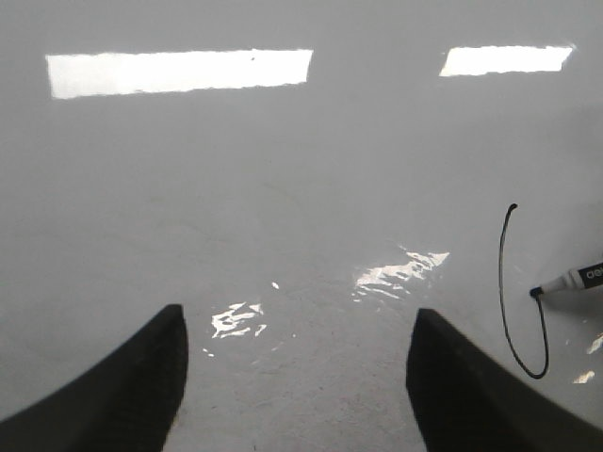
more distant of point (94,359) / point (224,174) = Point (224,174).
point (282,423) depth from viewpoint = 8.7 inches.
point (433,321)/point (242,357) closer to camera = Point (433,321).
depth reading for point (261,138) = 9.6 inches.
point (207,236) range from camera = 8.8 inches.
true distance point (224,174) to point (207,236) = 1.3 inches.
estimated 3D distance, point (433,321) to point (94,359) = 5.9 inches.
